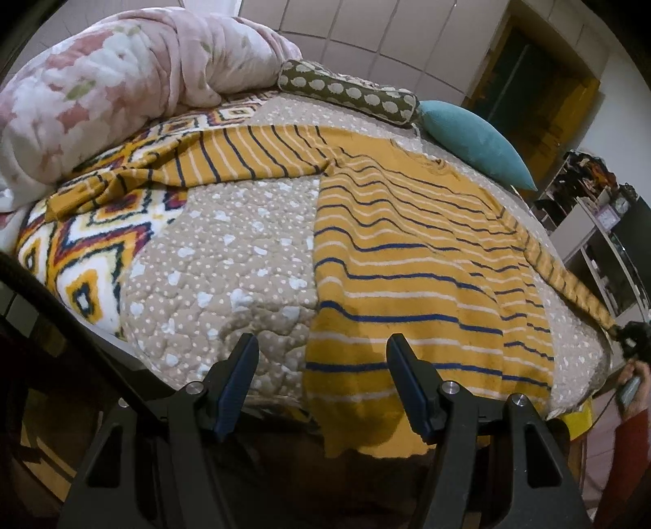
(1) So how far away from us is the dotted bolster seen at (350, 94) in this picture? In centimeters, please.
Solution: 55 centimeters
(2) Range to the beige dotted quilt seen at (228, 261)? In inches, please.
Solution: 8 inches
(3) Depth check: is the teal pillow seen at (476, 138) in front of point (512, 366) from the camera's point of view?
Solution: no
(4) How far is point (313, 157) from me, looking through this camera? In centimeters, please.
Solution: 34 centimeters
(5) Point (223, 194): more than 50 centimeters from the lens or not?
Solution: no
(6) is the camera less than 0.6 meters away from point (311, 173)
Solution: yes
